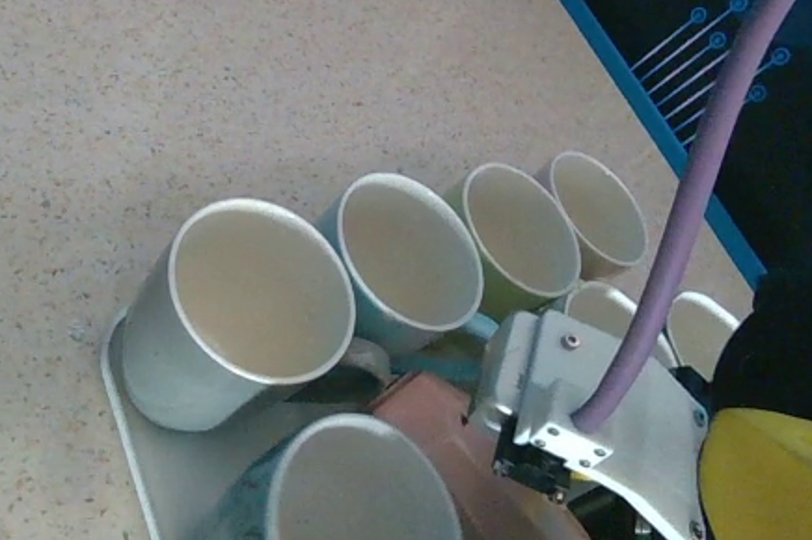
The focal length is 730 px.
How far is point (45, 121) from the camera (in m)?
0.40
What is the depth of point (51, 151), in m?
0.39
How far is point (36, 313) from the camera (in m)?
0.34
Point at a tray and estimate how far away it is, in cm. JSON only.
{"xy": [183, 470], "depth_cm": 33.0}
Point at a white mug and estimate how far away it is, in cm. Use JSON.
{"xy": [241, 315], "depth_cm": 31.9}
